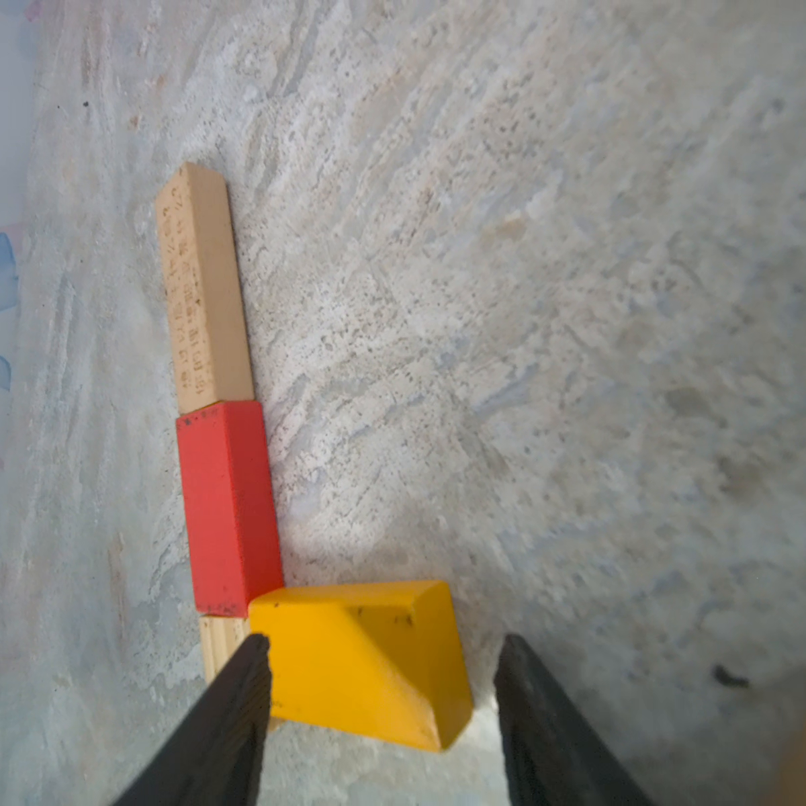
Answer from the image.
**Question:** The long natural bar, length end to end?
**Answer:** 7.4 cm

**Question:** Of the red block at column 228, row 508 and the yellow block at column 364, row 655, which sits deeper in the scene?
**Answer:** The red block

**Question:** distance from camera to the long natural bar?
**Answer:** 14.2 cm

